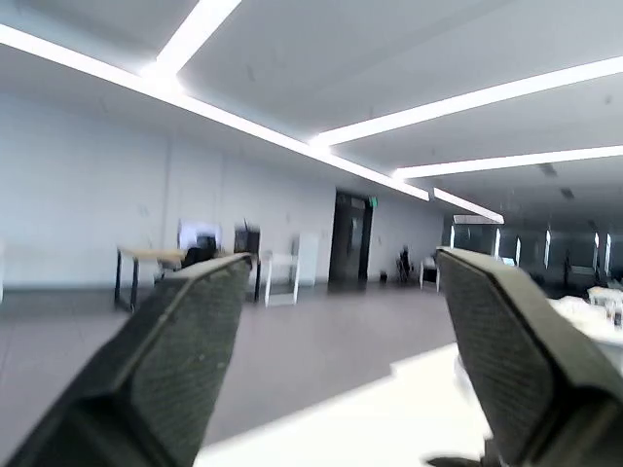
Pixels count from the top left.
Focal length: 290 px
| distance camera to pixel (194, 400) | 6.4 centimeters |
| pixel (238, 304) distance from viewpoint | 8.7 centimeters |
| camera proximity pixel (459, 337) vs pixel (174, 305) | pixel (174, 305) |
| straight-line distance pixel (217, 291) to pixel (483, 319) | 6.4 centimeters |
| pixel (195, 402) range from camera | 6.4 centimeters |
| depth to pixel (483, 319) | 6.8 centimeters |
